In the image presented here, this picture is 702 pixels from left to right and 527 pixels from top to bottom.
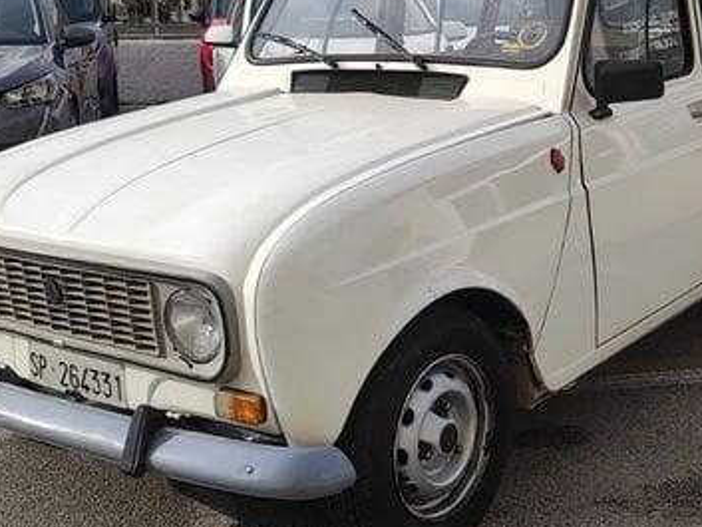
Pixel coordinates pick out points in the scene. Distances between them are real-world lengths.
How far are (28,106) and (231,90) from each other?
4.29 metres

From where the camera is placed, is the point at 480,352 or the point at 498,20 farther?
the point at 498,20

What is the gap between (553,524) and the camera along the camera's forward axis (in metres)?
3.64

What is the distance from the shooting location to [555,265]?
3.64m

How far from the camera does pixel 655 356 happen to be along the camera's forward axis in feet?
17.1

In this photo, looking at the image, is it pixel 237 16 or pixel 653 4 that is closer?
pixel 653 4

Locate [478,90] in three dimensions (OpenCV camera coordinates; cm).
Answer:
(42, -57, 398)

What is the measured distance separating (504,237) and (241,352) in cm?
90

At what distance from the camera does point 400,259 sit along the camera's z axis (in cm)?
308

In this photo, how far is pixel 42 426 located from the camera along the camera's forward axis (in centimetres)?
325

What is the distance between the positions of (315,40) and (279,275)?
1.94m

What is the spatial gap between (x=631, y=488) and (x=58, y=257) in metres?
1.93

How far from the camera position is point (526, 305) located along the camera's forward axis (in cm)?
352

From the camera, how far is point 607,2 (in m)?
4.05

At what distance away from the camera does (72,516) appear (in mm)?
3778

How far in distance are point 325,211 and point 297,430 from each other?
1.74 feet

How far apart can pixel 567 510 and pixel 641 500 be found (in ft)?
0.82

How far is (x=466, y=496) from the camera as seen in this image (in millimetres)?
3457

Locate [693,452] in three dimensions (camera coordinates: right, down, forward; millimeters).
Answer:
(1164, 641, 4167)

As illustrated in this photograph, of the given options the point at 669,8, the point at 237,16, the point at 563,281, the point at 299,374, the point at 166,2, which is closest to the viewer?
the point at 299,374

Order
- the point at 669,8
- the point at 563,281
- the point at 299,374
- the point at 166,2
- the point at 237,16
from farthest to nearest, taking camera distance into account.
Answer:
the point at 166,2 → the point at 237,16 → the point at 669,8 → the point at 563,281 → the point at 299,374

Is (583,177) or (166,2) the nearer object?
(583,177)

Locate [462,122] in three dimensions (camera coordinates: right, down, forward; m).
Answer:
(0.33, -0.42, 3.65)
